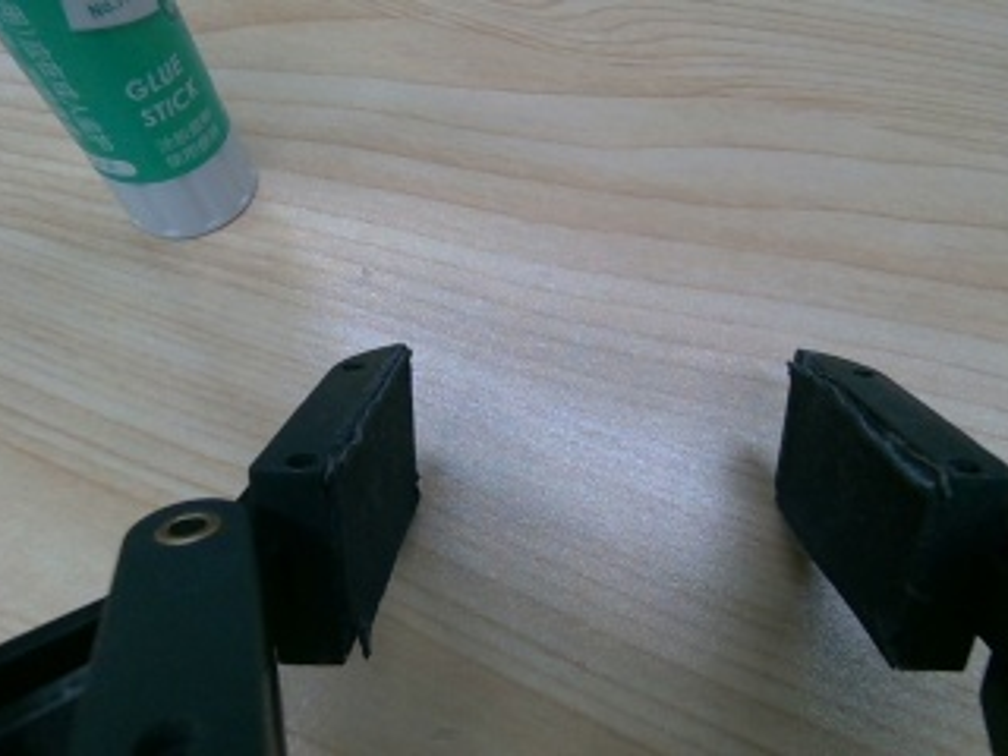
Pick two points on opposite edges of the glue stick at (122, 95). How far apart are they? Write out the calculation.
Real size ≈ 2.4 cm
Edges: (72, 133), (193, 43)
Size in pixels = √((193 − 72)² + (133 − 43)²) = 151 px
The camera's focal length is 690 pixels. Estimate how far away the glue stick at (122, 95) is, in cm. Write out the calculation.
Distance = focal length × real size ÷ size in pixels = 690 × 2.4 ÷ 151 = 11.0 cm
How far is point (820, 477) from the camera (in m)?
0.081
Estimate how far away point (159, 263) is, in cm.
12.8
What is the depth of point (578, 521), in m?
0.104
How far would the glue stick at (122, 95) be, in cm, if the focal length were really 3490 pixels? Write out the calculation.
Distance = focal length × real size ÷ size in pixels = 3490 × 2.4 ÷ 151 = 55.5 cm
